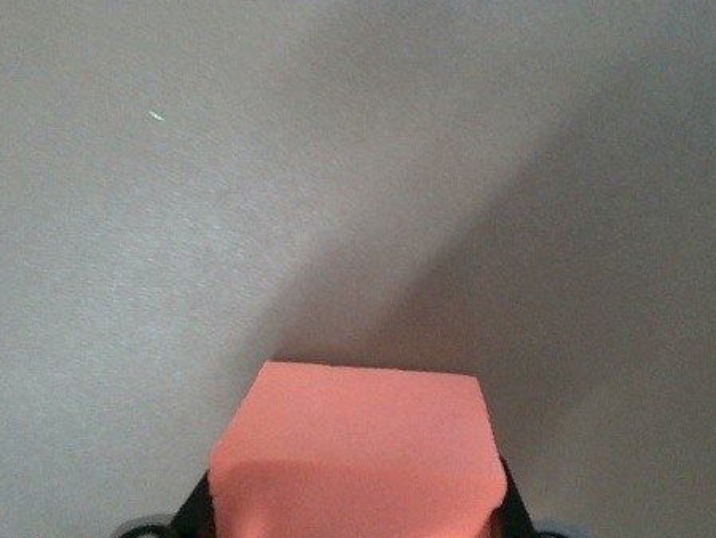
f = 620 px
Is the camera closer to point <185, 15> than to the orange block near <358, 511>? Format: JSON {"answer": false}
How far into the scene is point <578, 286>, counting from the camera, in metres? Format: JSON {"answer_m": 0.18}
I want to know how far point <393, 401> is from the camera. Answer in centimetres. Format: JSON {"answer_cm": 15}
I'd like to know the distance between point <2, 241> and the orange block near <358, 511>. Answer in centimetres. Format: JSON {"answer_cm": 13}
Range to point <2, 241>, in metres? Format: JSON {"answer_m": 0.18}
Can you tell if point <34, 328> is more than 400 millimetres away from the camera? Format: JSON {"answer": false}
